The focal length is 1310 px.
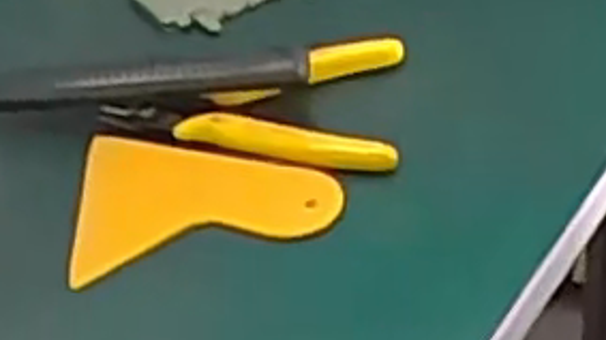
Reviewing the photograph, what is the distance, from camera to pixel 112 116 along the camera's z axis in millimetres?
547

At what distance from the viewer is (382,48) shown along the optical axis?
0.55 metres

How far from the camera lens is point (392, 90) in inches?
22.08

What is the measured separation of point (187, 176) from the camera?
20.77 inches

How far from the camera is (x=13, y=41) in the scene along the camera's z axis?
603mm

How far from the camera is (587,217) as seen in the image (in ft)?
1.58

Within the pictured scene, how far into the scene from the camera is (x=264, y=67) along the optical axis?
536 millimetres

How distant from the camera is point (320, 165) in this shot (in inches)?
20.17
